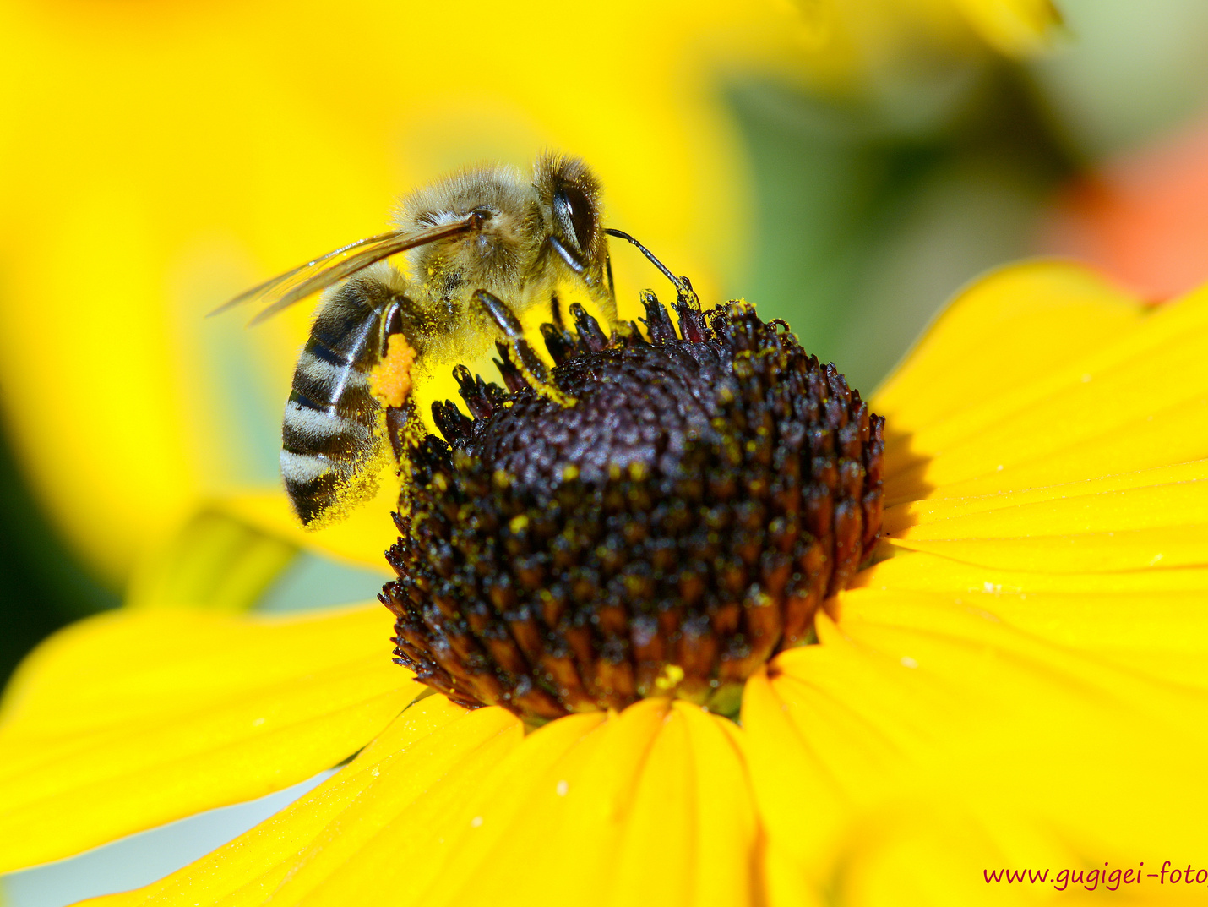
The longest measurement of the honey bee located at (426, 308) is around 1.4cm.
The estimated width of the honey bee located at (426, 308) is 0.5cm.
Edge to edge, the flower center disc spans 1.5cm.
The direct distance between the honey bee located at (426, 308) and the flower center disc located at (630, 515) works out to 1.5cm.
